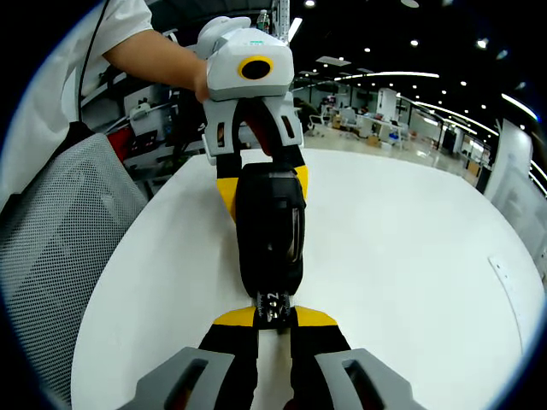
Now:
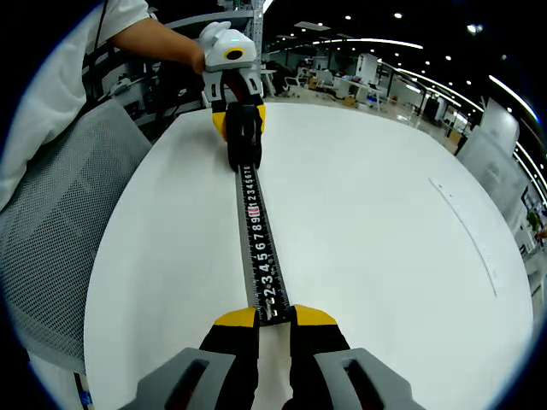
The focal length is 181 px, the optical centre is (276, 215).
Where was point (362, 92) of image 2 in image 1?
[385, 130]
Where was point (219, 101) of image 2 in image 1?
[229, 155]
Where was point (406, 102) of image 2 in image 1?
[425, 137]
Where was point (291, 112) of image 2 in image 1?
[326, 163]
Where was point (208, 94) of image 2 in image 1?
[212, 141]
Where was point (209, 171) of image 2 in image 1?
[212, 278]
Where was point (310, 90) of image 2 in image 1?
[334, 129]
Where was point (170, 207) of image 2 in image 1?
[151, 342]
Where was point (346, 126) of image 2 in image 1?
[395, 186]
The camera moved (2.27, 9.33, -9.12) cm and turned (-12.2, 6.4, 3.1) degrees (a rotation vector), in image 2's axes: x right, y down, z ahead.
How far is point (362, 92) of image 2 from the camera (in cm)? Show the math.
In image 1: (385, 130)
Lens distortion: too large to triangulate
Estimated depth ≈ 321.9 cm
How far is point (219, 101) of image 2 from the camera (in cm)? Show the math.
In image 1: (229, 155)
Lens distortion: too large to triangulate
Estimated depth ≈ 24.9 cm
